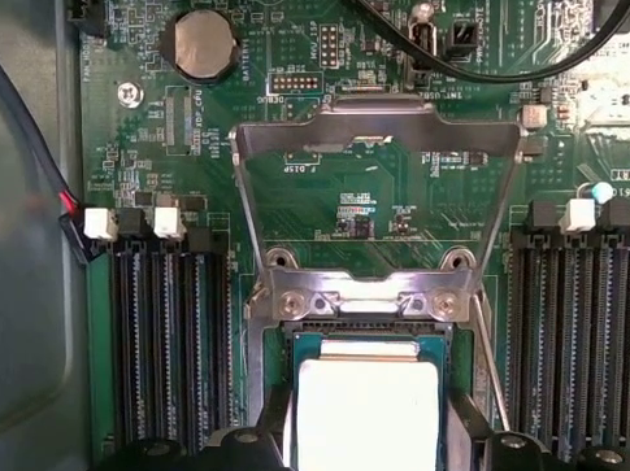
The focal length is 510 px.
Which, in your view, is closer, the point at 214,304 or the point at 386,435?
the point at 386,435

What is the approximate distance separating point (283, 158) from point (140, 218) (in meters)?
0.047

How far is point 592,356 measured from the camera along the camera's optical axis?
15.2 centimetres

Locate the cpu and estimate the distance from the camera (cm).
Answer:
[365, 430], 14.3 cm

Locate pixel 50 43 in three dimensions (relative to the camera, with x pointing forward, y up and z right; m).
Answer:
(0.156, 0.057, -0.079)

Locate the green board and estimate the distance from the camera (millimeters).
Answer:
[143, 118], 166 millimeters

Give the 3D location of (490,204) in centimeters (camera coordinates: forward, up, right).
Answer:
(15.8, 1.0, 5.4)

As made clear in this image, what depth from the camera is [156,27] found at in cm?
16.5

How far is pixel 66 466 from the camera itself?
6.29 inches

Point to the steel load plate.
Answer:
[378, 125]

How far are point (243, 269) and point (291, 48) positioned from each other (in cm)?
7.1

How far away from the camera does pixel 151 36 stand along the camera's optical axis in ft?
0.543

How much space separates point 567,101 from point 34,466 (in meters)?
0.191

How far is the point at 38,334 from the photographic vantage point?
0.482 feet

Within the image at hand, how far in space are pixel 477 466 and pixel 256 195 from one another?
0.100 meters

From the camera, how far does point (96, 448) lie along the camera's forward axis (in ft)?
0.551

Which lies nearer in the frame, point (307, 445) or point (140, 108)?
point (307, 445)

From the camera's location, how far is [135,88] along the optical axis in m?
0.164

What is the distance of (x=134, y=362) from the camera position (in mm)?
164
